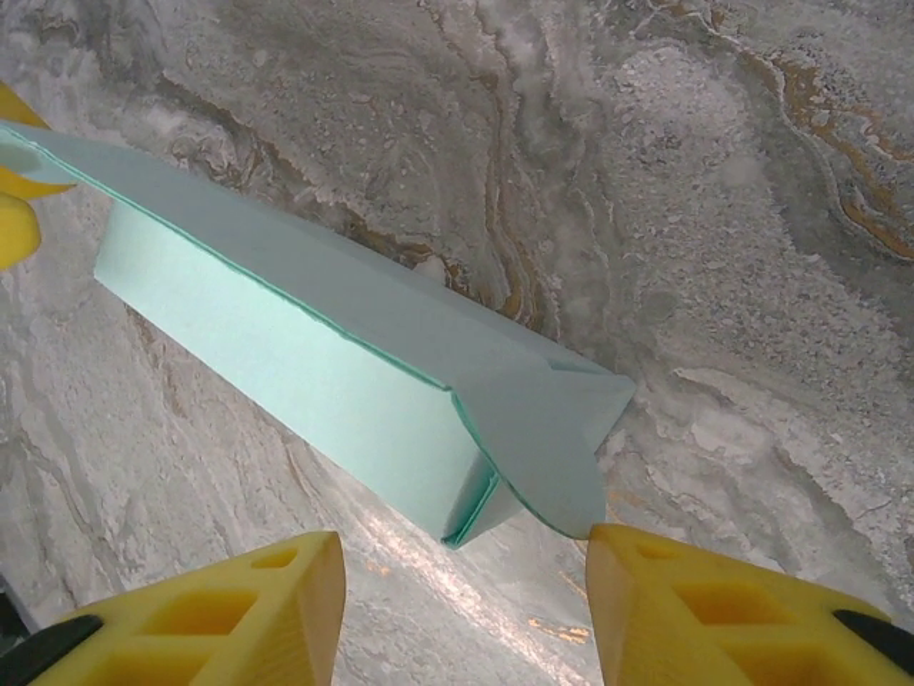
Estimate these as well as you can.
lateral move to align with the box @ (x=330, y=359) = left 0.03 m
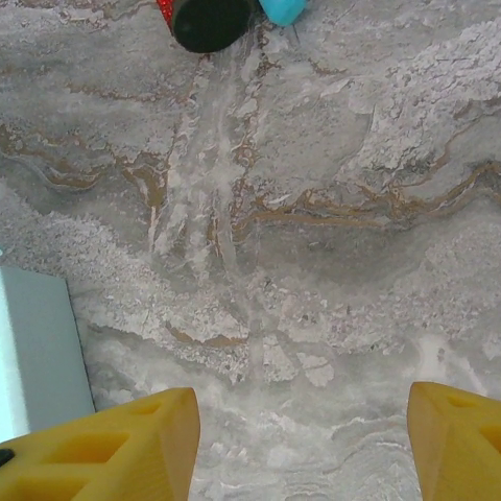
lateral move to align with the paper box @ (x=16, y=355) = left 0.11 m
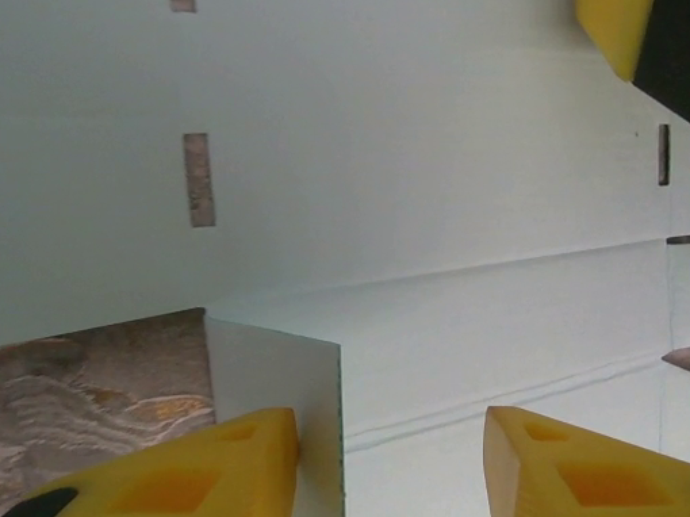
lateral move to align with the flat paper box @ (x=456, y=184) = right 0.02 m
